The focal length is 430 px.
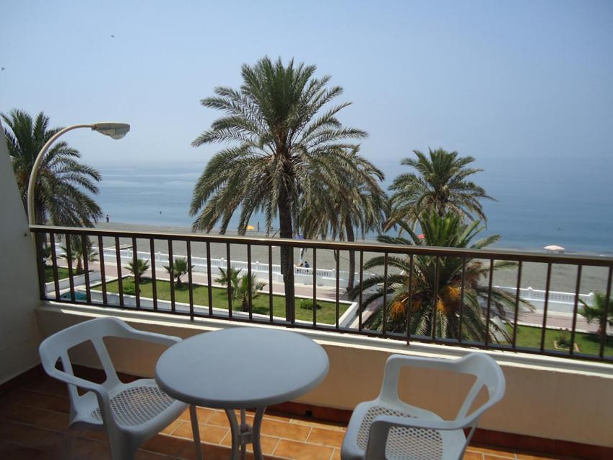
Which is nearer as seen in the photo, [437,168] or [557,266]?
[437,168]

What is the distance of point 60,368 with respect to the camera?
3.47 m

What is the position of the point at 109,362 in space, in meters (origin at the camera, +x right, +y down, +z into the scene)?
(-1.00, 0.67, 2.17)

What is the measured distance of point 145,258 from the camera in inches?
915

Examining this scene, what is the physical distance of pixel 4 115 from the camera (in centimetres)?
1469

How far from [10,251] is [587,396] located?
3.76 metres

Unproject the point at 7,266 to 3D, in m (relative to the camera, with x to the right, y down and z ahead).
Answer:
(-2.14, 0.26, 3.06)

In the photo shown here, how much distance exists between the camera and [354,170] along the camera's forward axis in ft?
37.1

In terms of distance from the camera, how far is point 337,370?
8.36 feet

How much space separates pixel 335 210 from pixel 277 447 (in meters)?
9.38

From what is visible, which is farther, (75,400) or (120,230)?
(120,230)

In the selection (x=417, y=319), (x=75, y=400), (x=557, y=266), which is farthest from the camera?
(x=557, y=266)

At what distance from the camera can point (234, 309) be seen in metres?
16.5

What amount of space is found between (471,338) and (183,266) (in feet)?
43.1

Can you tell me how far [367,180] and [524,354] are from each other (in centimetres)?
972

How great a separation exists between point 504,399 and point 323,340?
1.04 metres

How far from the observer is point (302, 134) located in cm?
1120

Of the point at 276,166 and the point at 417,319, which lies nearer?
the point at 417,319

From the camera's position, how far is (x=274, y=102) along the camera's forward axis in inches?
425

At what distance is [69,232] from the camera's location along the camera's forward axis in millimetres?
3163

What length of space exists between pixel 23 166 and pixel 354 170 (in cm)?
1121

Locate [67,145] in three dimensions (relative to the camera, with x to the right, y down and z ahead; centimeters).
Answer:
(-878, -311, 1569)

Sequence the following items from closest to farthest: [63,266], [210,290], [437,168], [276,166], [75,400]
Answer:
[75,400]
[210,290]
[276,166]
[437,168]
[63,266]
